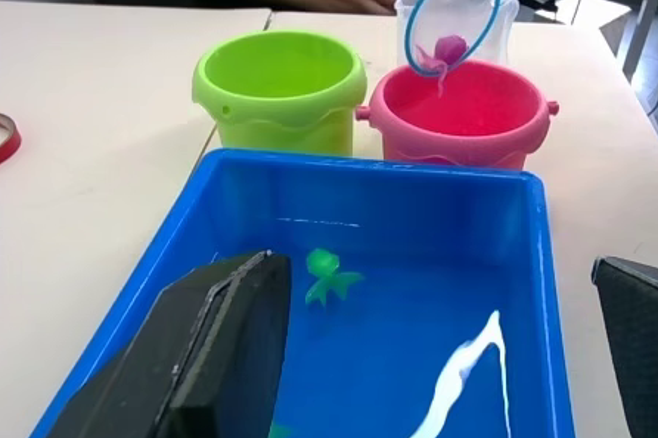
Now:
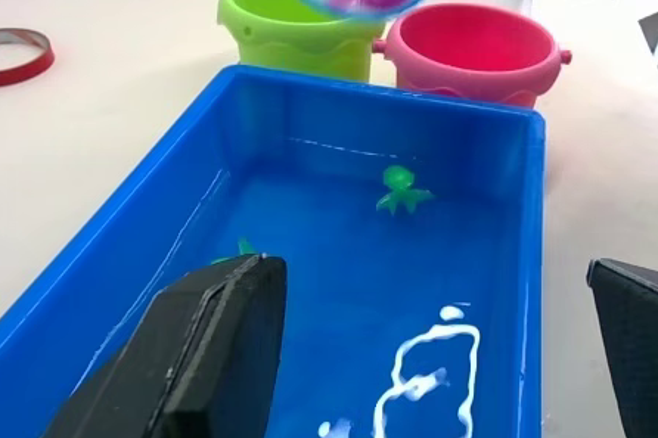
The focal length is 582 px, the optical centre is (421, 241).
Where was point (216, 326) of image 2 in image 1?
on the gripper
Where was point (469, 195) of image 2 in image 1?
[468, 257]
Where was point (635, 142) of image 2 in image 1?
[622, 176]
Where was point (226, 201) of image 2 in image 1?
hidden
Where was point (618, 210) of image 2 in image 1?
[616, 252]
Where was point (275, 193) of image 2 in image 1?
hidden
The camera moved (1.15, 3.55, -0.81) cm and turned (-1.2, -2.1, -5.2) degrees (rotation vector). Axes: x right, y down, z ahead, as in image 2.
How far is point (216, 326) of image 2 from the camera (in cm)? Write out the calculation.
In image 1: it moves with the camera, so can't triangulate
Estimated depth ~ 6.7 cm
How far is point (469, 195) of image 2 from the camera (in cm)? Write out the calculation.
In image 1: (468, 257)
Lens distortion: small
Without the rotation = (468, 257) rotated by (1.2, 2.1, 5.2) degrees = (488, 250)
Disparity in y = 250 - 195 = 55 px
Pixels from centre = 250 - 241 = 9 px
Depth = (focal length * move down - pixels from centre * move ahead) / disparity = (582 * 3.55 - 9 * (-0.81)) / 55 = (2066.1 - (-7.29)) / 55 = 2073.39 / 55 = 37.7 cm
